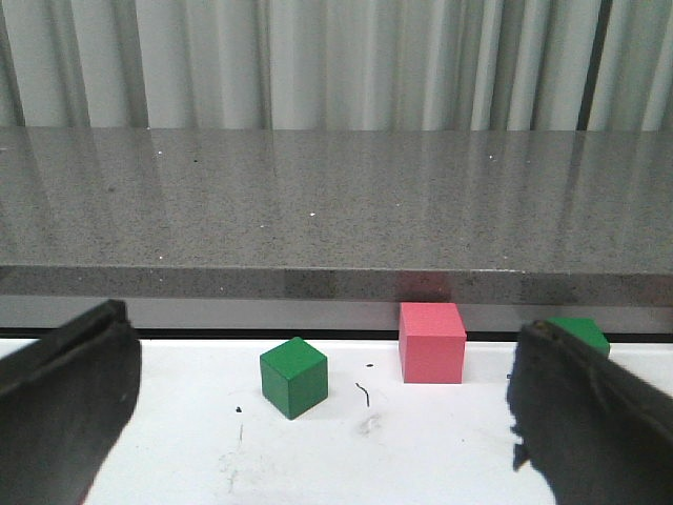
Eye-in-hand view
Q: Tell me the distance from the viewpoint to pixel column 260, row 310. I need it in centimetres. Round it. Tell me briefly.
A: It's roughly 60 centimetres from the lens.
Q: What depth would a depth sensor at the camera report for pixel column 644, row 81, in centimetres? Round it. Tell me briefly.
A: Looks like 111 centimetres.
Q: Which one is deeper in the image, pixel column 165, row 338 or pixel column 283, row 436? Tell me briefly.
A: Pixel column 165, row 338 sits farther back.
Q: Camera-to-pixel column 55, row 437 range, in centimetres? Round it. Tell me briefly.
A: 7 centimetres from the camera.
